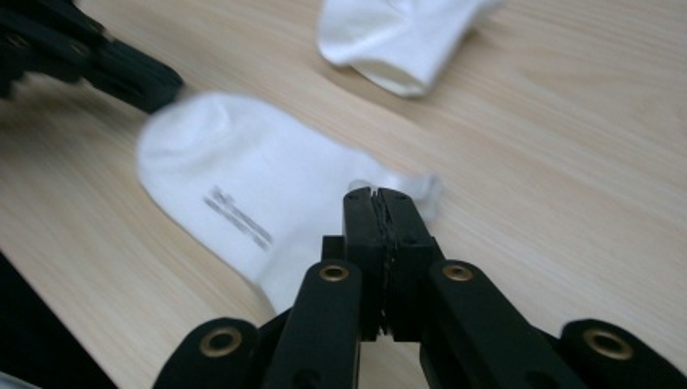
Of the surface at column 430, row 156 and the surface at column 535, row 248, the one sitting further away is the surface at column 430, row 156.
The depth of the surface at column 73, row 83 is 6.7 inches.
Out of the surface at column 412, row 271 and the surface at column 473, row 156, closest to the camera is the surface at column 412, row 271.
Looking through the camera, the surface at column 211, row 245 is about 6.5 inches away.
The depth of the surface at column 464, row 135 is 7.2 inches.
